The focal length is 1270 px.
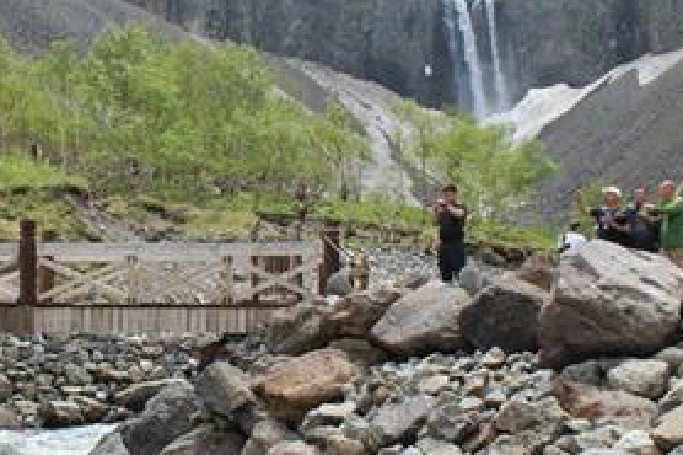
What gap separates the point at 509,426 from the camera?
15197 mm

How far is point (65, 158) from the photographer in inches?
2812

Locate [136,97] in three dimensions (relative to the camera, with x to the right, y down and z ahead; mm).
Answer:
(-11525, -7306, 70280)

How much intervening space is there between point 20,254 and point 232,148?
51.4 m

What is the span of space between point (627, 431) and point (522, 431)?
1169 millimetres

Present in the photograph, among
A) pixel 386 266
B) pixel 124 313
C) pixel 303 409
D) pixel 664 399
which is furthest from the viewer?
pixel 386 266

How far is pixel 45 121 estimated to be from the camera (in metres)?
71.3

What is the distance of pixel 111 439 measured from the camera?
20.4 metres

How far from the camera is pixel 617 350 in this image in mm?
16561

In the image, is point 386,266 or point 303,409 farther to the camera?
point 386,266

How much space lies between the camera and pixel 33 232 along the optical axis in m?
22.5

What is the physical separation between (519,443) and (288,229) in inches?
1659

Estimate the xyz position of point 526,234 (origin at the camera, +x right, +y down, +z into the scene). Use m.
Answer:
(10.13, 0.35, 71.54)

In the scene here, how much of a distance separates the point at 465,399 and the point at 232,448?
375cm

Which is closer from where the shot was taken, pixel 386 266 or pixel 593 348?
pixel 593 348

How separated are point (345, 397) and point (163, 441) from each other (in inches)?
120

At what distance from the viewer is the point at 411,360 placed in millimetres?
18932

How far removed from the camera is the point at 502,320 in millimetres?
18201

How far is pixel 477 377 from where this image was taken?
1722 cm

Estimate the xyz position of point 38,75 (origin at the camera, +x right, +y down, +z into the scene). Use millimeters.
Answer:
(-18506, -9269, 75636)

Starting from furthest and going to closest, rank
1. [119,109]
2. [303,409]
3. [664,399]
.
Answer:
1. [119,109]
2. [303,409]
3. [664,399]

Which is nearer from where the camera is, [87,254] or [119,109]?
[87,254]

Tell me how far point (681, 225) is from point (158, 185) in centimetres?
5184
